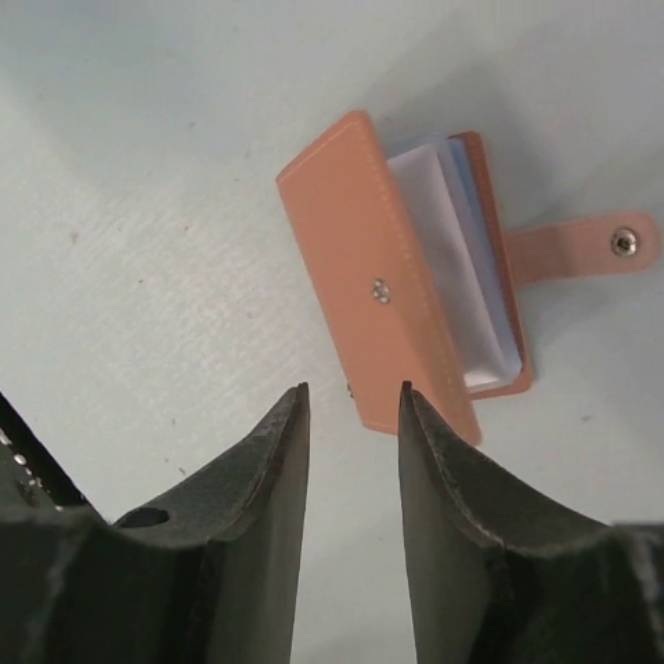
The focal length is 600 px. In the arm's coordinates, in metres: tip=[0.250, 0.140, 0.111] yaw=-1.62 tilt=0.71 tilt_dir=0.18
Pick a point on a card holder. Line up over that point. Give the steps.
Card holder: at (368, 269)
Spot straight below the gripper: (383, 350)
Gap right in the picture ≈ -0.004 m
Gap up in the picture ≈ 0.028 m
Picture right, in the arm's axes = (cos(yaw), sin(yaw)) = (cos(-1.62), sin(-1.62)) = (-0.049, -0.999)
Picture up, in the arm's axes = (-sin(yaw), cos(yaw)) = (0.999, -0.049)
Move = gap right * picture right + gap up * picture up = -0.004 * (-0.049, -0.999) + 0.028 * (0.999, -0.049) = (0.028, 0.003) m
Goal = tip + move = (0.250, 0.140) + (0.028, 0.003) = (0.278, 0.143) m
Distance to move = sqrt(0.028^2 + 0.003^2) = 0.028 m
Lined up already (within 0.02 m)? 0.028 >= 0.02, so no
